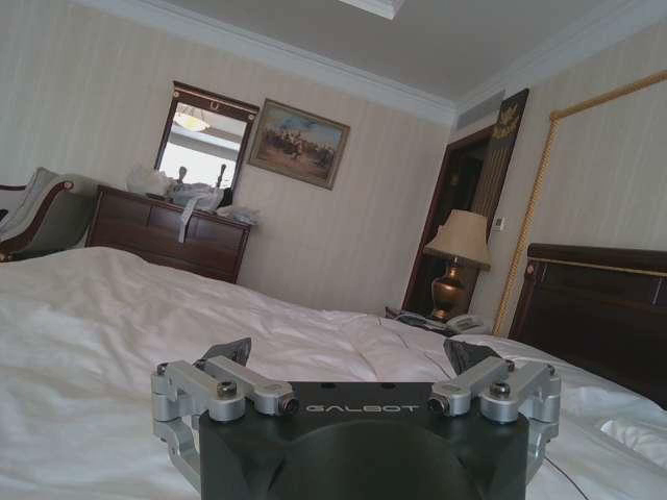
Let me check the distance from the surface at <332, 285> to the surface at <470, 175>.
=> 5.5 feet.
What's the depth of the surface at <332, 285> in this frame?
=> 12.8 feet.
Quick one: depth of the surface at <513, 41>?
=> 8.9 feet.
Given the surface at <559, 177> and the surface at <338, 108>, return the one closer to the camera.
=> The surface at <559, 177>.
Guess how far the surface at <470, 175> is from the lens.
=> 12.7 feet.
Determine whether the surface at <469, 260> is located at a distance greater than 5 feet from the camera. Write 1 for yes and 0 for no.
=> 1
What depth would a depth sensor at the camera report for the surface at <195, 203>?
=> 10.5 feet.
From the surface at <338, 108>, how far is the surface at <513, 41>?
=> 5.2 feet.
